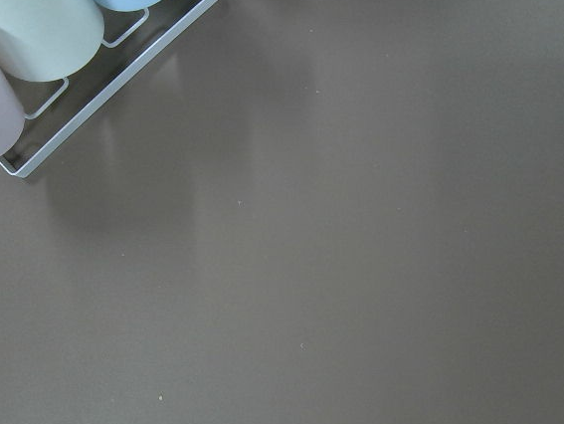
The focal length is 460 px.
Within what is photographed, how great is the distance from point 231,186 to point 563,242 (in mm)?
267

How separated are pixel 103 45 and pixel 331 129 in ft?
0.660

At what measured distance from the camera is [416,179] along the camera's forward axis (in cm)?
37.1

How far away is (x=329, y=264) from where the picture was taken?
368mm

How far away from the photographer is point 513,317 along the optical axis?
0.360 metres

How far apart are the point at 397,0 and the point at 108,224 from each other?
0.985 ft

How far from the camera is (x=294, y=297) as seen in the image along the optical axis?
36.7 centimetres

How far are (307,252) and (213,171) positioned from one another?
101 mm

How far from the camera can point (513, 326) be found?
35.9cm

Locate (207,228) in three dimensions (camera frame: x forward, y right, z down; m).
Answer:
(0.374, -0.060, 0.013)

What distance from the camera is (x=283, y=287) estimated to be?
1.207 feet

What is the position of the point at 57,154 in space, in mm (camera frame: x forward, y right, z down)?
(382, -185, -47)

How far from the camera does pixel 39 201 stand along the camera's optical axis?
0.380 m

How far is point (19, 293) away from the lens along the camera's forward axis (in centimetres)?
37.5

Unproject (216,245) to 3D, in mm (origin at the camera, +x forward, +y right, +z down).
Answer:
(372, -53, 27)

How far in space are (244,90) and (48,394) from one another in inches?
11.42

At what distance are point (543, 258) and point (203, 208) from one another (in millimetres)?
273

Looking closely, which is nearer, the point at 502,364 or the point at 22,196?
the point at 502,364

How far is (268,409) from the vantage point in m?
0.361

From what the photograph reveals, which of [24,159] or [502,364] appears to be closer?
[502,364]
